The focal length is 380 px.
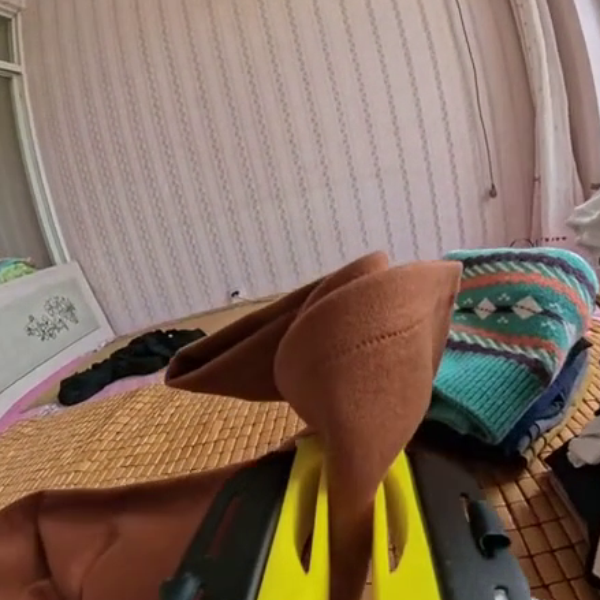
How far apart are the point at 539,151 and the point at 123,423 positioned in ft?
6.72

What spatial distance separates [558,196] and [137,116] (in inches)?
81.58

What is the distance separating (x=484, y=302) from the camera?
0.52 meters

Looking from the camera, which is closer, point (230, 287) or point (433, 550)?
point (433, 550)

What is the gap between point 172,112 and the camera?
1.87 metres

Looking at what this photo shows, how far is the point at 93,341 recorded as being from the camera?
1.96 metres

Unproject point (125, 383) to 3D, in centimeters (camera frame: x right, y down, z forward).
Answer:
(-58.8, 24.3, 120.3)

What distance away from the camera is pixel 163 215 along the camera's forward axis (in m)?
2.00

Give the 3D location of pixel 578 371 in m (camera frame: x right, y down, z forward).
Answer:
(0.437, 0.081, 0.503)

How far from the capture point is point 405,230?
6.196 ft

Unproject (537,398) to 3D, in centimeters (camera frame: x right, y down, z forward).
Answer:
(27.9, 9.8, 38.6)

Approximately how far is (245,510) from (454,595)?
0.05m

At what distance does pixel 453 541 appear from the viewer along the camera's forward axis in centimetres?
6.4

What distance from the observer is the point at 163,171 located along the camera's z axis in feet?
6.38

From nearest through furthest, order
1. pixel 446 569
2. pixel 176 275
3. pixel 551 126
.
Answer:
1. pixel 446 569
2. pixel 551 126
3. pixel 176 275

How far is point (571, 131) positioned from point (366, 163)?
1.02 metres

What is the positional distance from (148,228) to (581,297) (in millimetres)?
2005

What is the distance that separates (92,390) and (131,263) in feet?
3.36

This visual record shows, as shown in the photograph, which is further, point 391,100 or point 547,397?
point 391,100

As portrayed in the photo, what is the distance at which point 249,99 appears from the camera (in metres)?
1.83

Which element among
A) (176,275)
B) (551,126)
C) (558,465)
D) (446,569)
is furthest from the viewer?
(176,275)

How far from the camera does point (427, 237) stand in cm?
188.1

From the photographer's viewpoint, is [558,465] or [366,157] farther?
[366,157]
